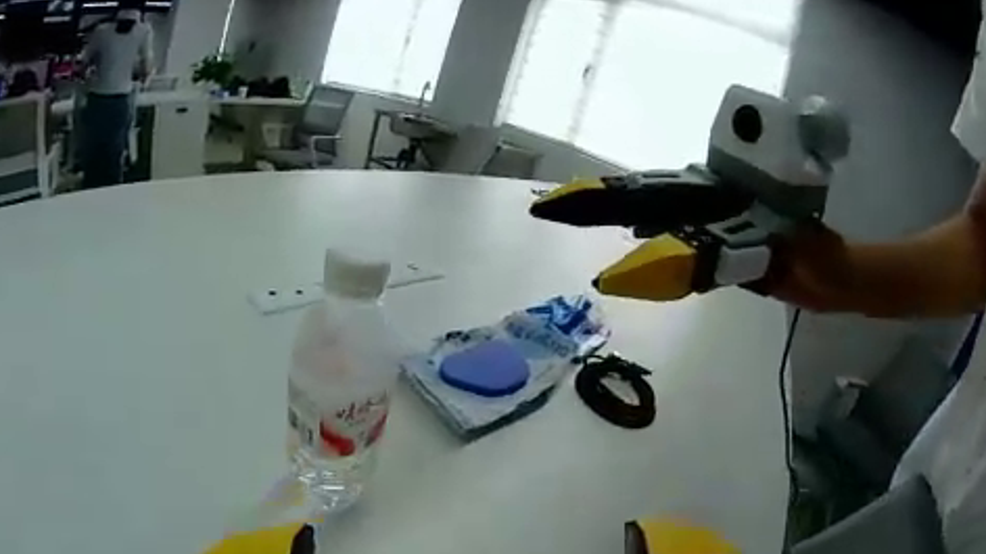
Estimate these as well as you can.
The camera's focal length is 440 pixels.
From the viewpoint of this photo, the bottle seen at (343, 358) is 8.3 inches away.
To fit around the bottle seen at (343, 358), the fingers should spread 2.2 inches.
